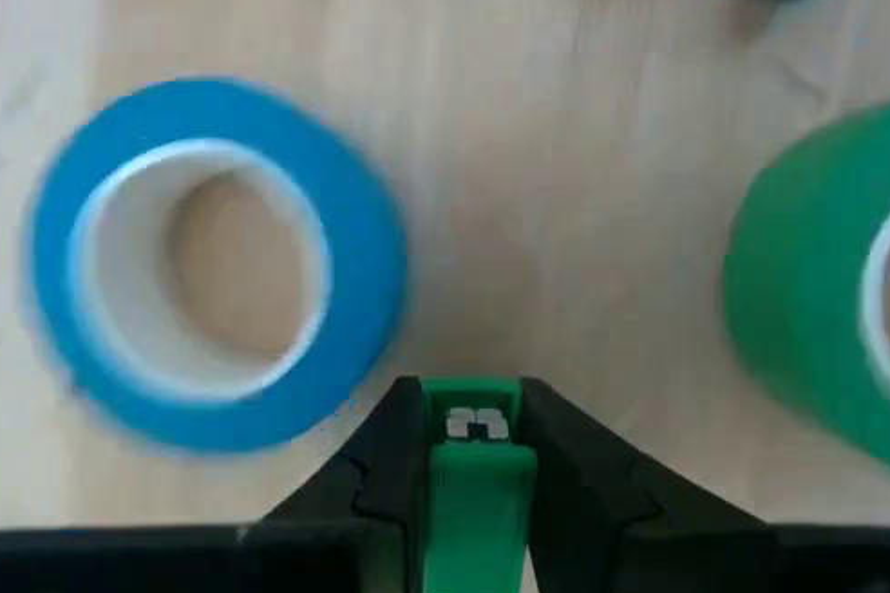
### To shift a zoomed-in viewing window from the green tape roll at (867, 304) over to the blue tape roll at (214, 263), would the window move right or left?
Options: right | left
left

### Cropping steadily from the right border, which object starts losing pixels first: the blue tape roll at (214, 263) or the green tape roll at (867, 304)?
Options: the blue tape roll | the green tape roll
the green tape roll

### Would an on-camera flash light the green tape roll at (867, 304) less strongly than the blue tape roll at (214, 263)?
Options: no | yes
no

### If a fog effect that thickens with distance were added to this image, which of the green tape roll at (867, 304) or the blue tape roll at (214, 263) would stay more clearly visible?
Options: the green tape roll | the blue tape roll
the green tape roll

